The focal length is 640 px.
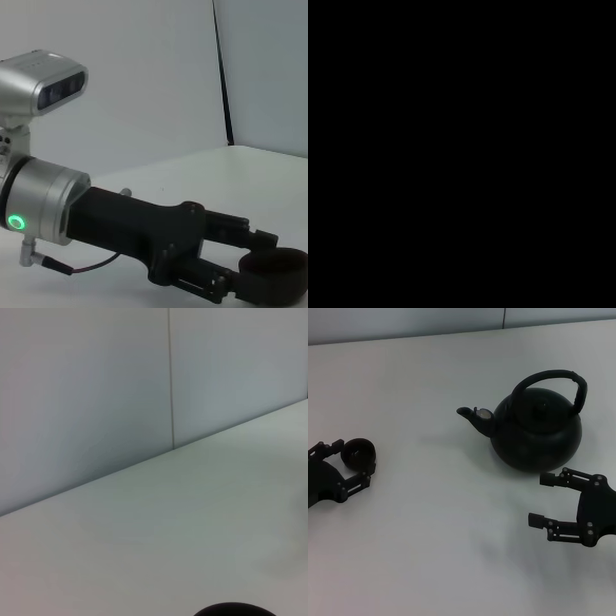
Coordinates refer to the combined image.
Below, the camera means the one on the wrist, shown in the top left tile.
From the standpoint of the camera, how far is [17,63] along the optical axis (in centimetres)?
45.6

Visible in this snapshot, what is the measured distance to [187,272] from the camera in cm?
43.7

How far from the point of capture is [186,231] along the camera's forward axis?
1.491 ft

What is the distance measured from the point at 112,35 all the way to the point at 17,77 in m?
0.49

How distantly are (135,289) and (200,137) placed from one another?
51.6 cm

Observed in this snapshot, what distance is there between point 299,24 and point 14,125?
1.585ft

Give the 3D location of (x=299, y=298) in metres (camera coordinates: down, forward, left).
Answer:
(0.105, 0.465, -0.106)

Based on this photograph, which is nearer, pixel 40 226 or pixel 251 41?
pixel 40 226

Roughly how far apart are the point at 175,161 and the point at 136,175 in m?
0.08

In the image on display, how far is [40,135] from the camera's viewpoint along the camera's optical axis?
89.4cm

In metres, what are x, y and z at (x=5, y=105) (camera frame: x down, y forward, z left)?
(-0.034, 0.443, 0.101)

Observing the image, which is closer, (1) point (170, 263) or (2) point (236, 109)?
(1) point (170, 263)

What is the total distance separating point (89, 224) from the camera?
0.46 m

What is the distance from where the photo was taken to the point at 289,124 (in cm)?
89.2

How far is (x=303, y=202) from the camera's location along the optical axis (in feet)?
2.25

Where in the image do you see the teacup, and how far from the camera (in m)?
[271, 278], 0.442 m

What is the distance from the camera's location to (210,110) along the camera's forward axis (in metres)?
1.01

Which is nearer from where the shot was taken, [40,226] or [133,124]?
[40,226]
